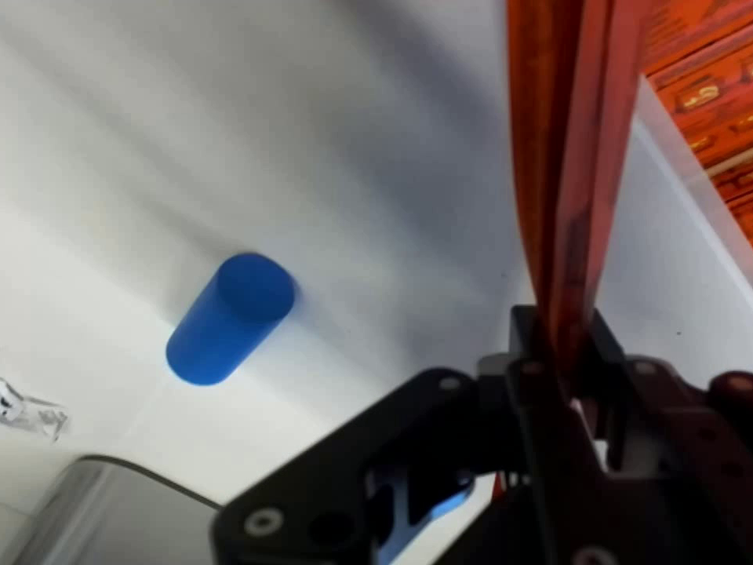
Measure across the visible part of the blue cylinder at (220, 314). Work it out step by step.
Physical size ≈ 2.7 cm
Endpoints: (198, 296), (257, 344)
Apparent size = √((257 - 198)² + (344 - 296)²) = 76 px
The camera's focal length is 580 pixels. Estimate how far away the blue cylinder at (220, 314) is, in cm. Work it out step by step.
Distance = focal length · physical size / apparent size = 580 · 2.7 / 76 = 20.6 cm
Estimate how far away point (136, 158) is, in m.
0.19
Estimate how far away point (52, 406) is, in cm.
34.0
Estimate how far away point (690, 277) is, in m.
0.19
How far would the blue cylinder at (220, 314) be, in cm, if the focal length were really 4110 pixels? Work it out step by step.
Distance = focal length · physical size / apparent size = 4110 · 2.7 / 76 = 146.0 cm
